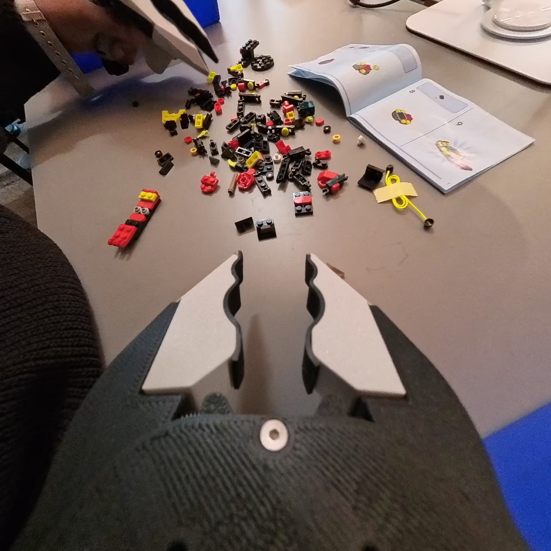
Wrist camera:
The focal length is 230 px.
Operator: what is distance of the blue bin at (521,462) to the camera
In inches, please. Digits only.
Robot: 4.7
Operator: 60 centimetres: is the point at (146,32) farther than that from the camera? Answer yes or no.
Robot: no
